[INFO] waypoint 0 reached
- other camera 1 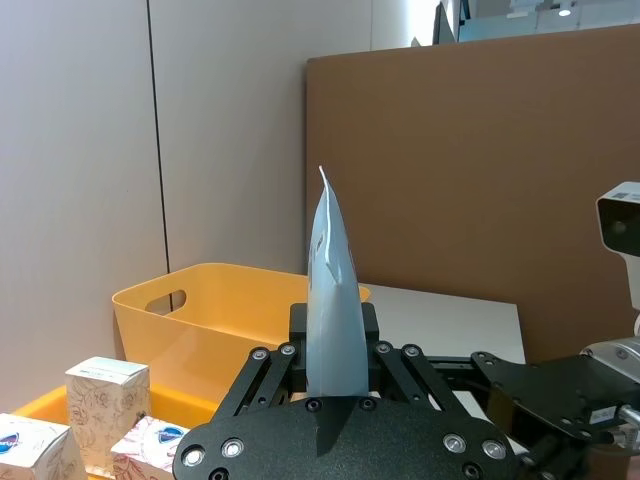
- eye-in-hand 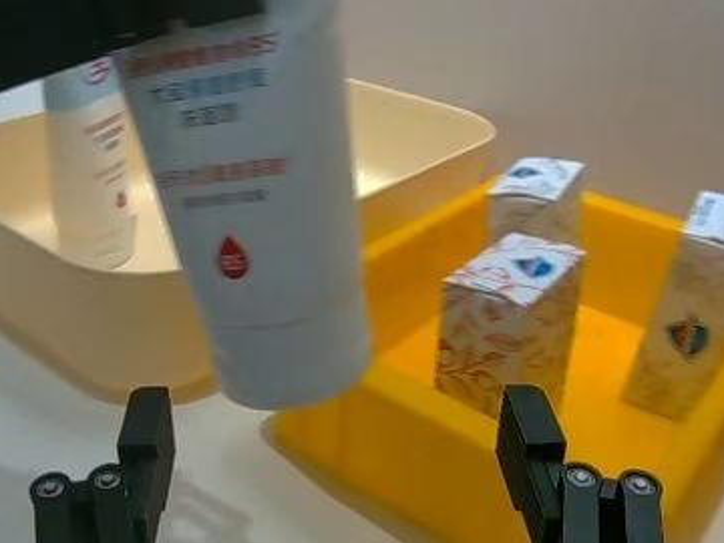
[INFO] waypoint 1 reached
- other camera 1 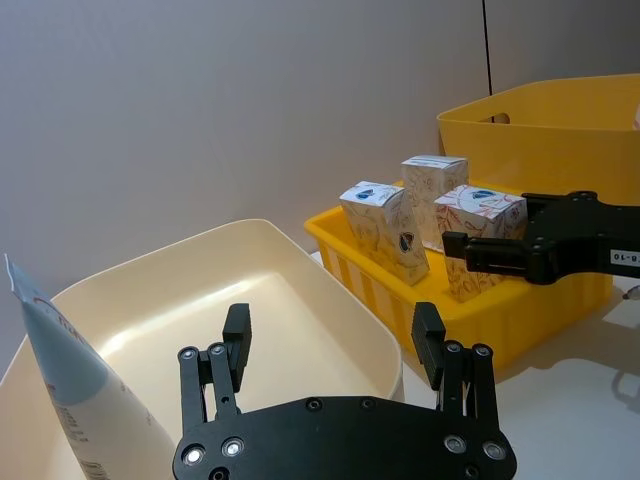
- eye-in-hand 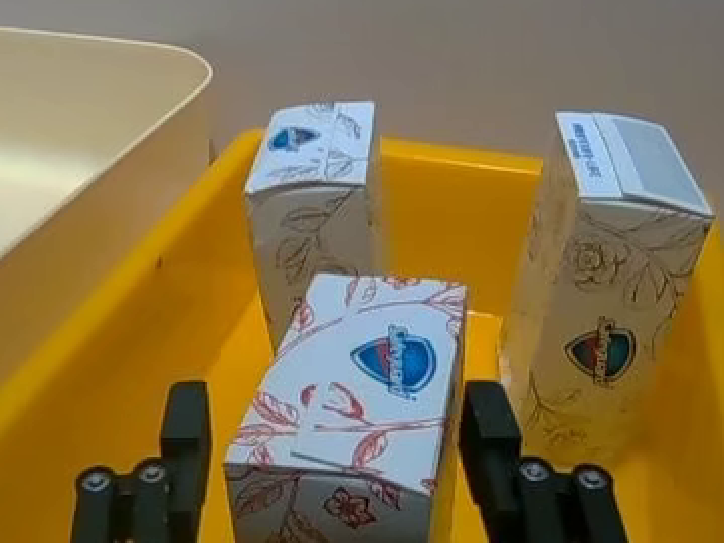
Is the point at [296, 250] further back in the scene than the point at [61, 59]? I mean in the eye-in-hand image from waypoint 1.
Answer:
No.
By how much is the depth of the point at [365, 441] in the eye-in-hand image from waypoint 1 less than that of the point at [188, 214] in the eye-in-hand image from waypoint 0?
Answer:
68 mm.
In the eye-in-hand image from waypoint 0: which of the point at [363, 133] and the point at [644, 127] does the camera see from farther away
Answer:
The point at [363, 133].
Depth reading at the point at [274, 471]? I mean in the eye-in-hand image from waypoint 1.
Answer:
132 mm.
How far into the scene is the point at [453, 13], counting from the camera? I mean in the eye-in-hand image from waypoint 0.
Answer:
576 mm.
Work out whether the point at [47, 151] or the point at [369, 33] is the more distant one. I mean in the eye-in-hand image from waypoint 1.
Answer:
The point at [47, 151].
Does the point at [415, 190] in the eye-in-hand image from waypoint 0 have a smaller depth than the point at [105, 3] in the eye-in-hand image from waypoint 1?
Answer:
No.
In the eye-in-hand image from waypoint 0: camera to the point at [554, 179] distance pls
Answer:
408 mm.
